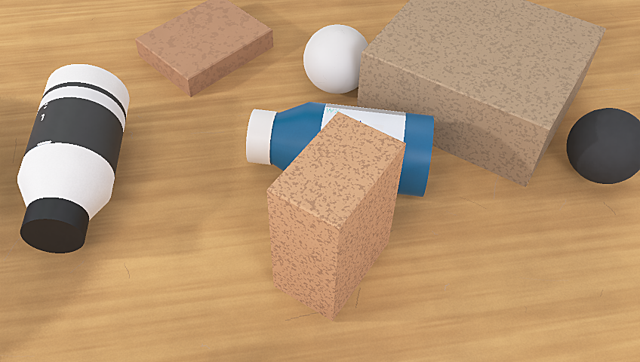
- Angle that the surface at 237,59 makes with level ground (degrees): 90
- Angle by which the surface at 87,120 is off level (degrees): 29
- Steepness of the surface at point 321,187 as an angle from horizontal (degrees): 0
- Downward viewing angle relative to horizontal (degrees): 51
